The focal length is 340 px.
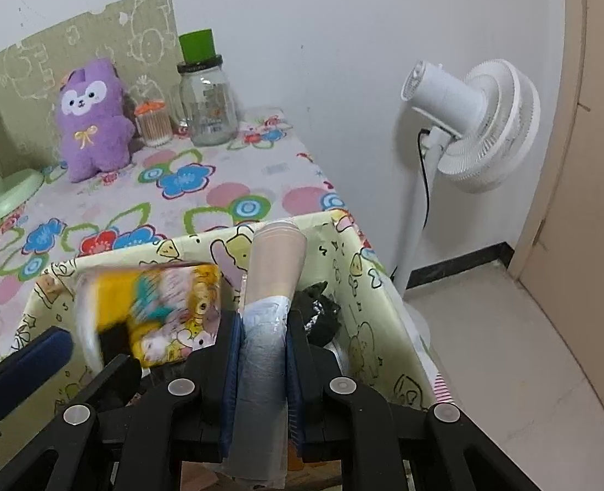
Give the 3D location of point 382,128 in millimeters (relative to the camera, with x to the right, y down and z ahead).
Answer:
(193, -268, 742)

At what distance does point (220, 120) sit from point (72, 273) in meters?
0.383

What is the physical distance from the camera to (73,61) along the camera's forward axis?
0.460 metres

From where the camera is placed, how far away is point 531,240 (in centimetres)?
105.5

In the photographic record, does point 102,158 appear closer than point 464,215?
Yes

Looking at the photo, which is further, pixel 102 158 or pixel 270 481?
pixel 102 158

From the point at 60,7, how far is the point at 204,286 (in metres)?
0.633

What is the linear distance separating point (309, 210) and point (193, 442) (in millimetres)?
315

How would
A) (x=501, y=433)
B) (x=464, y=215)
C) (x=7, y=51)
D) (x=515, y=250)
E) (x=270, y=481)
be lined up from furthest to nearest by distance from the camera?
(x=515, y=250) > (x=464, y=215) > (x=501, y=433) > (x=7, y=51) > (x=270, y=481)

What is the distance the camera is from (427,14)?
581mm

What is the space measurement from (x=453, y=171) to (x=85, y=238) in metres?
0.635

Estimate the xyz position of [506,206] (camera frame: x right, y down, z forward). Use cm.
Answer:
(73.7, -13.0, 104.8)

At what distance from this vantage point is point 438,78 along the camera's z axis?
1.708ft

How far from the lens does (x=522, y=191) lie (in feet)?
3.324

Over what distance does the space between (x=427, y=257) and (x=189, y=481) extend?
3.506 ft

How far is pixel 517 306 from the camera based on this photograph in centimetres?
108.8

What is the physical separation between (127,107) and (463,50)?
0.759m

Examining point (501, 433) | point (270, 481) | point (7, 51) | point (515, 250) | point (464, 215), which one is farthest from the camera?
point (515, 250)

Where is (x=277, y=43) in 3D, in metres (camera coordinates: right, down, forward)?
(-0.036, -0.385, 0.565)

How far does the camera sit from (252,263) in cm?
12.7

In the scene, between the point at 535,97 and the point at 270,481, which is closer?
the point at 270,481

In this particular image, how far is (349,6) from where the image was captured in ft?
1.789

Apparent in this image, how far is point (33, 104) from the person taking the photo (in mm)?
475
